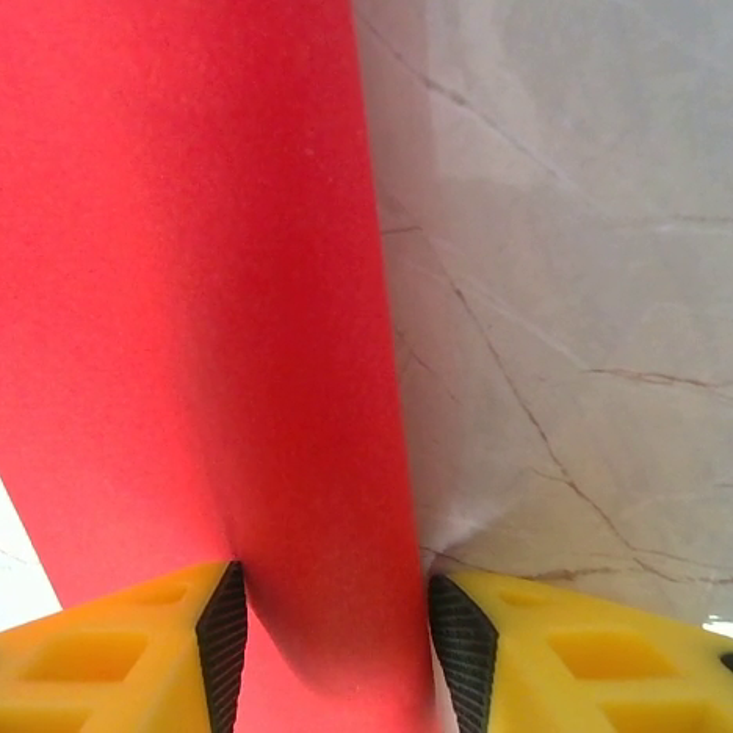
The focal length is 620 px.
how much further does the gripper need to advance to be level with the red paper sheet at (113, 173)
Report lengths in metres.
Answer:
0.008 metres
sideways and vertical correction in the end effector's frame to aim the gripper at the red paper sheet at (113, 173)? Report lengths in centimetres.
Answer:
left 2.8 centimetres and up 6.0 centimetres
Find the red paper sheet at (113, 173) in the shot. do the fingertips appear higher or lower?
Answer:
lower
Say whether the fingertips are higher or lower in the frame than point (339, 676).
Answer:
higher
